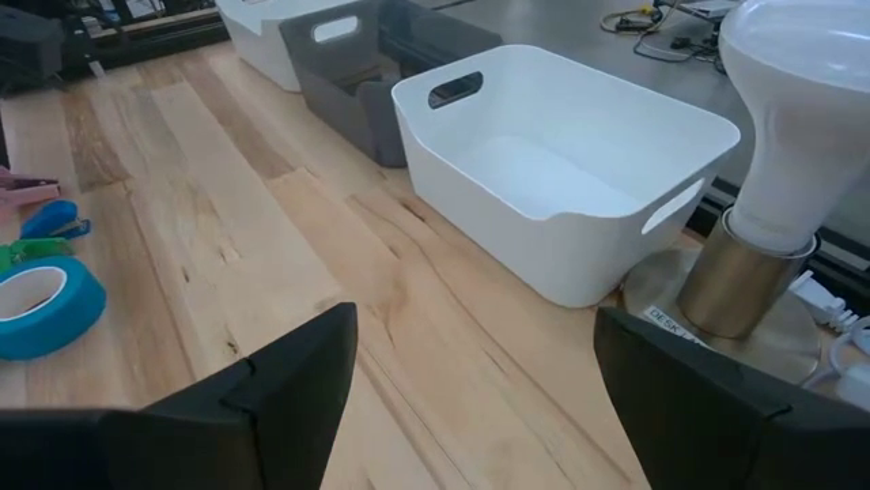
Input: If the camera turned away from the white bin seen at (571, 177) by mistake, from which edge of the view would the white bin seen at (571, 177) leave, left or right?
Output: right
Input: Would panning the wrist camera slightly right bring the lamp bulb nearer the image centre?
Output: yes
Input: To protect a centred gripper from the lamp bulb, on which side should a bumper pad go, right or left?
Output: right
